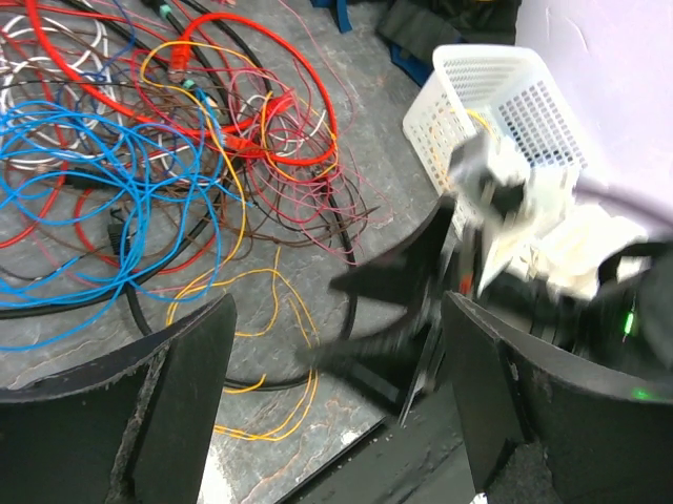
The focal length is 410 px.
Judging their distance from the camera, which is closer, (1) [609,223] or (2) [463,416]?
(2) [463,416]

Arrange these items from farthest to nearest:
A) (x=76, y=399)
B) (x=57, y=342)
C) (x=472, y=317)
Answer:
1. (x=57, y=342)
2. (x=472, y=317)
3. (x=76, y=399)

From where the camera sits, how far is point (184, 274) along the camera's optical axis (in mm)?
317

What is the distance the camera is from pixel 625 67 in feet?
2.032

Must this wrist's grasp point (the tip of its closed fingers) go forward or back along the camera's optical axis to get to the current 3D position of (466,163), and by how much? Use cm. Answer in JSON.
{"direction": "forward", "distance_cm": 5.7}

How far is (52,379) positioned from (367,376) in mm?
196

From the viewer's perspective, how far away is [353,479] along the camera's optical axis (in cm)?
34.9

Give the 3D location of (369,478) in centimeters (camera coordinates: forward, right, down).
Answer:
(35.8, 2.4, 19.7)

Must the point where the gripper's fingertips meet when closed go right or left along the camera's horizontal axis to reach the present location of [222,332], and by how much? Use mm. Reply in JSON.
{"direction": "left", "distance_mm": 37}

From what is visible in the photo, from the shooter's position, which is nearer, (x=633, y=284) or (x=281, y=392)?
(x=633, y=284)

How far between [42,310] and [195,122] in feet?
0.636

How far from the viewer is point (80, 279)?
274 mm

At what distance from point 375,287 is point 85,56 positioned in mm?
288

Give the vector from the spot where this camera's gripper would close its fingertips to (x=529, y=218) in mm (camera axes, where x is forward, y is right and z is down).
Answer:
(53, 94, -36)

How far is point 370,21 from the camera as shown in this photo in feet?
1.941

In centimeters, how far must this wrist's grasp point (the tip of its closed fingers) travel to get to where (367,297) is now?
18.9

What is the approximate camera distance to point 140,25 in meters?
0.350

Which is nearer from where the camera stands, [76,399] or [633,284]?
[76,399]

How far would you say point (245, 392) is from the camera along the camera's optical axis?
31.8 cm

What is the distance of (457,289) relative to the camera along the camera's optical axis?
0.214m

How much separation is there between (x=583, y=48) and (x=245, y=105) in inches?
22.64

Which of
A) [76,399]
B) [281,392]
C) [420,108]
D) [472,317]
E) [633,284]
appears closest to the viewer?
[76,399]

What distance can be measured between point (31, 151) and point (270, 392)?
9.33 inches

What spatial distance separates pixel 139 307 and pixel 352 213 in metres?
0.239

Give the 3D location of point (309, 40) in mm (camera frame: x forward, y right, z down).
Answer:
(498, -40, -259)

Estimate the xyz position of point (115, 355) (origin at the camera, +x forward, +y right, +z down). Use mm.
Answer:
(90, -50, 22)

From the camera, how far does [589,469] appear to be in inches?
2.46
